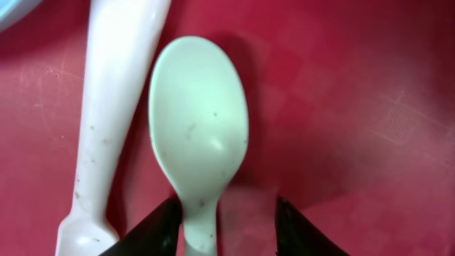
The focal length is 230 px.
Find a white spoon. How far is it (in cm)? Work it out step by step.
Pixel: (197, 114)
Opposite edges: (153, 146), (247, 146)
Apparent size = 247 − 153 = 94 px
Actual size ≈ 3.1 cm
Depth = focal length × actual size / apparent size = 230 × 3.1 / 94 = 7.6 cm
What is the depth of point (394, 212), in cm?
10.1
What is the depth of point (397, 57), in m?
0.080
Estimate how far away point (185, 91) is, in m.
0.071
